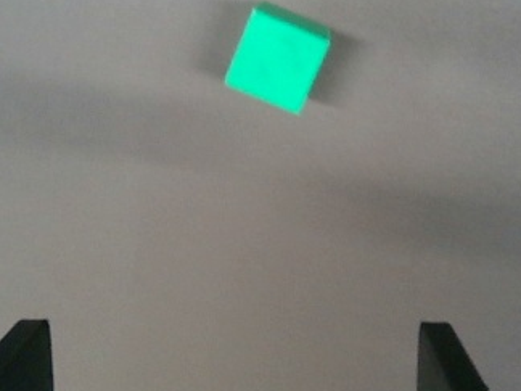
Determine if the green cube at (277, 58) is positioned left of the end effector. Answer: no
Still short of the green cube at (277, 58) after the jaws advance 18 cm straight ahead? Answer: no
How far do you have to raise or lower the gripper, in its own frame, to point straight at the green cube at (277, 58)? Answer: up by 8.2 cm
